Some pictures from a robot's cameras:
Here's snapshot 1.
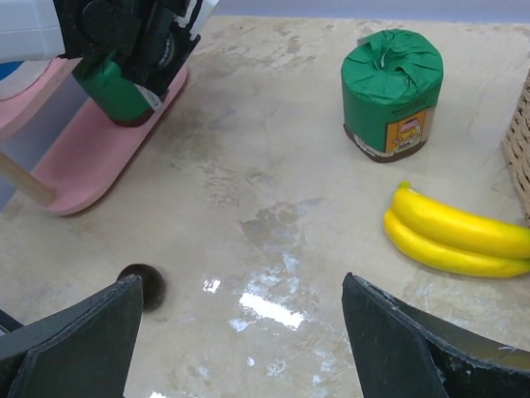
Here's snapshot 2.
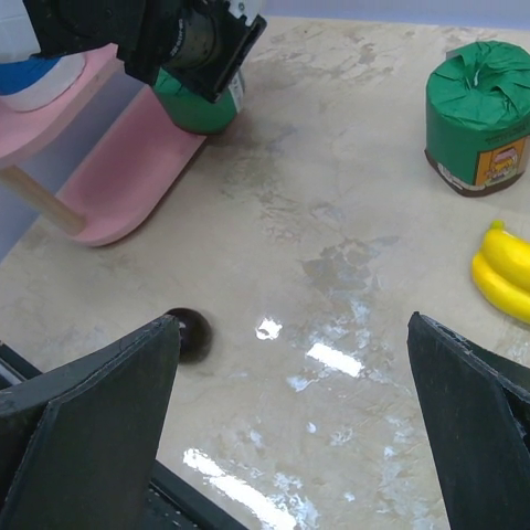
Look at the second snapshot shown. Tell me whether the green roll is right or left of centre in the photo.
right
